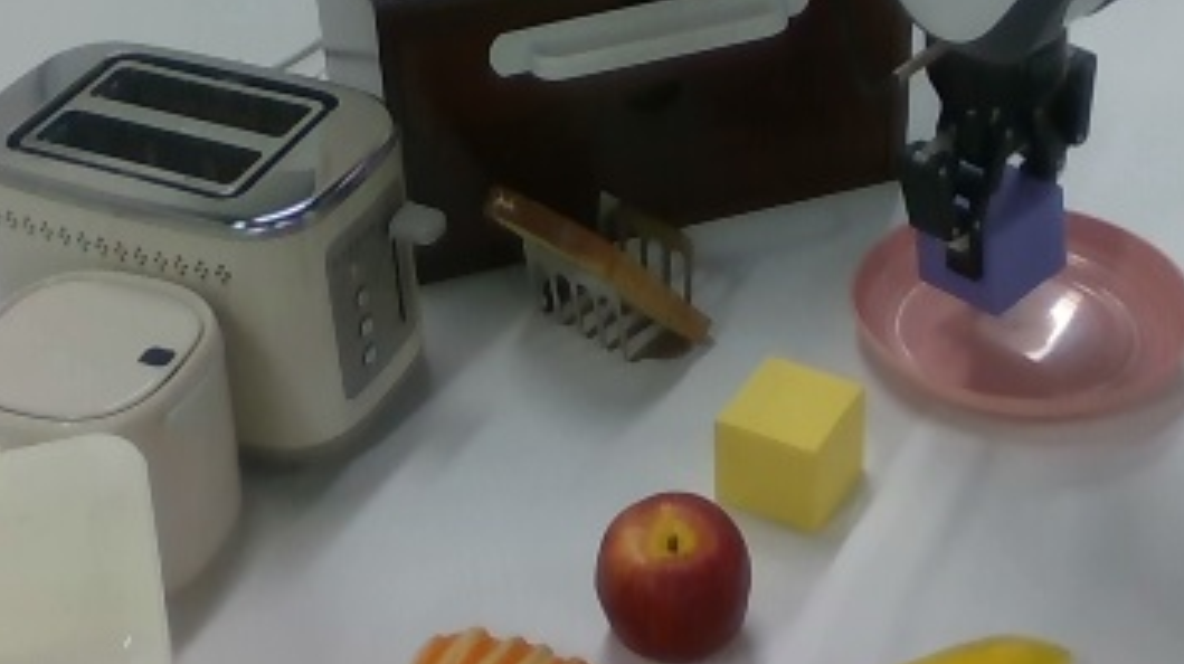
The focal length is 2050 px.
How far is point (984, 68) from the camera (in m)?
1.08
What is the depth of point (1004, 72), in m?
1.08
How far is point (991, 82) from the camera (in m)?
1.09
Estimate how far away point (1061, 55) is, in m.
1.09
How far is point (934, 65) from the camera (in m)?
1.11
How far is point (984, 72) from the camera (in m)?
1.08
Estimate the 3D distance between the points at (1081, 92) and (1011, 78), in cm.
10.1
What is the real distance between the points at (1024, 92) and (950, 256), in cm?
12.2
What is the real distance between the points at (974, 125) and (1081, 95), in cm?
9.4
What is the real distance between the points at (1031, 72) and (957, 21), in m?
0.18
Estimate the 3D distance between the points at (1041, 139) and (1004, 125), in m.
0.04
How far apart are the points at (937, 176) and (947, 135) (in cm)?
2.6
